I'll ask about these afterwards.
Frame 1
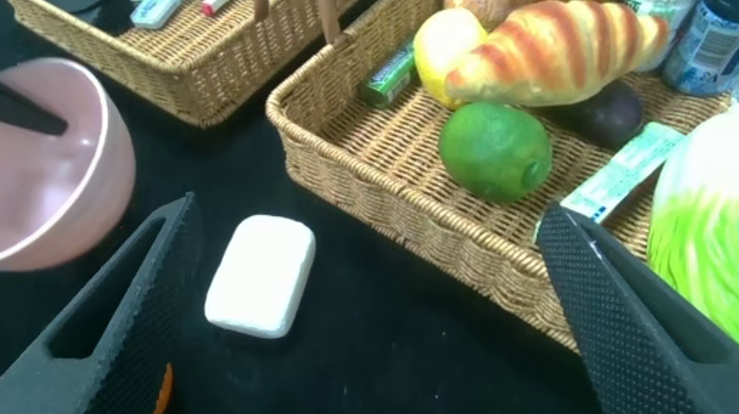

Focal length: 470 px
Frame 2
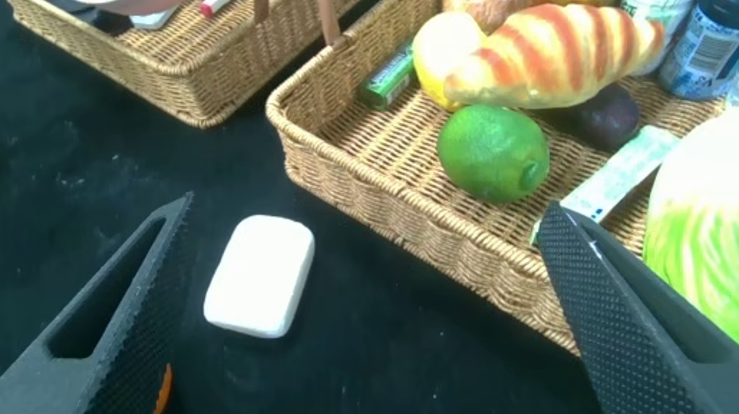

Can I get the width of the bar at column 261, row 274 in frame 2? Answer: approx. 6.3cm
